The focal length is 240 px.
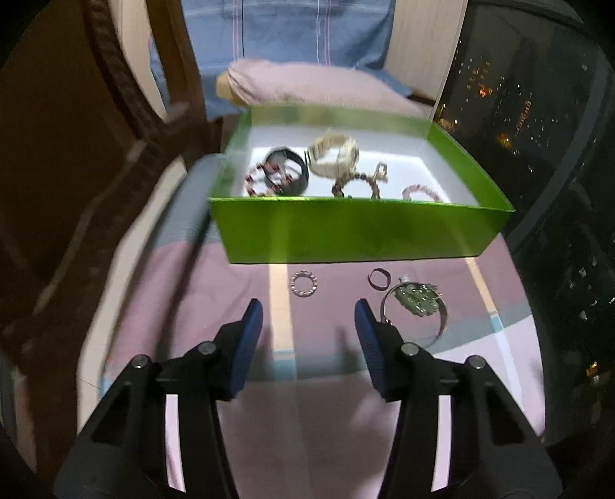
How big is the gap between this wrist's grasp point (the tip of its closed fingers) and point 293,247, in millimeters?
62

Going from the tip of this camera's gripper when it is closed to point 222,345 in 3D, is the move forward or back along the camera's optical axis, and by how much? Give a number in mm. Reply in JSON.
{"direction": "back", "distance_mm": 49}

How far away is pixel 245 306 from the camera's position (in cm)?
17.2

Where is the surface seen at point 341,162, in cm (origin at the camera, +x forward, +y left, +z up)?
(25.9, -3.9, 9.4)

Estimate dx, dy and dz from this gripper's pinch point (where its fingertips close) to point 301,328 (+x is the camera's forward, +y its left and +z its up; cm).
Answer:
(3.4, 0.4, -2.7)

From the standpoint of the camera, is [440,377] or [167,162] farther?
[167,162]

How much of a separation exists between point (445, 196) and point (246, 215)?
26.4 cm

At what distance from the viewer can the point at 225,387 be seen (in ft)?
0.202

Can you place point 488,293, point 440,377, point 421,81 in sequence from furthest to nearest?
point 421,81 > point 488,293 > point 440,377

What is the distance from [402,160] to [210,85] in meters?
0.668

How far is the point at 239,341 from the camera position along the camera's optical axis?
85 millimetres

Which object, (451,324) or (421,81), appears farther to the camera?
(421,81)

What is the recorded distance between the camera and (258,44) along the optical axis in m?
0.622

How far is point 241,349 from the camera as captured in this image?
3.26 inches

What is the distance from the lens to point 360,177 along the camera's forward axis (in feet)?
0.933

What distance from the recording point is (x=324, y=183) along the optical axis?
273 mm

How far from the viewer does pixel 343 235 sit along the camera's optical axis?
0.175 m

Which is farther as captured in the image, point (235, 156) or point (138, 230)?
point (235, 156)

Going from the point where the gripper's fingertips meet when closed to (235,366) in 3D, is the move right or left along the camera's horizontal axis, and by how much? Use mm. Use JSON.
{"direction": "left", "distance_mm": 25}

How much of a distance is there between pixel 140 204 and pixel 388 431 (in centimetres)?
24.1

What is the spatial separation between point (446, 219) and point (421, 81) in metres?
1.061

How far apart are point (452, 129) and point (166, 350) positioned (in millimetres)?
1261

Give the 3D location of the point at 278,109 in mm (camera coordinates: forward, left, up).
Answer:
(273, 38, 177)

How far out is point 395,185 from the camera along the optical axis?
0.284m

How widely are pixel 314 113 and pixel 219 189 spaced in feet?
0.643

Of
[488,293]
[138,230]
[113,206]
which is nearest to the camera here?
[113,206]

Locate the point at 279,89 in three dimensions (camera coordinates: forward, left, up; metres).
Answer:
(0.308, 0.043, 0.240)
